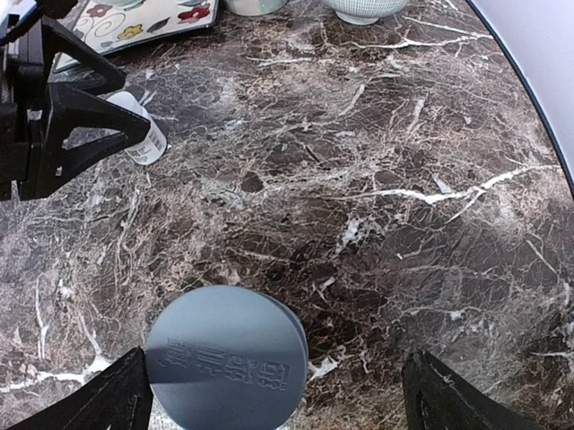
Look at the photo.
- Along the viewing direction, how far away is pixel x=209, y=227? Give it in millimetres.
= 211
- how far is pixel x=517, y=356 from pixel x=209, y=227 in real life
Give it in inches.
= 9.7
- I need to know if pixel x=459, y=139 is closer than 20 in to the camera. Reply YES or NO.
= YES.
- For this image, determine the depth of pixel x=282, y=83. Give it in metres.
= 0.247
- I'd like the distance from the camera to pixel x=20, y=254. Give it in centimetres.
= 21.7
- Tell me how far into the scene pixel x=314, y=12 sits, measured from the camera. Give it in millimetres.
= 280
